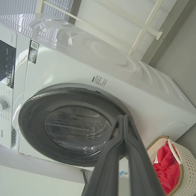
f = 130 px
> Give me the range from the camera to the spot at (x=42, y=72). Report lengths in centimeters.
I'd estimate 48.8 cm.
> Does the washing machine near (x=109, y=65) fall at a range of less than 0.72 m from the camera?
Yep
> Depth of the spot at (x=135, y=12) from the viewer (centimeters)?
I'd say 122.9 cm.
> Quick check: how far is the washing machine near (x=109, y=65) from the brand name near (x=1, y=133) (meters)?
0.596 m or so.
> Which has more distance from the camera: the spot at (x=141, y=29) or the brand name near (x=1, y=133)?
The spot at (x=141, y=29).
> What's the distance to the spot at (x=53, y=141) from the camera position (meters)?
It's about 0.662 m away.
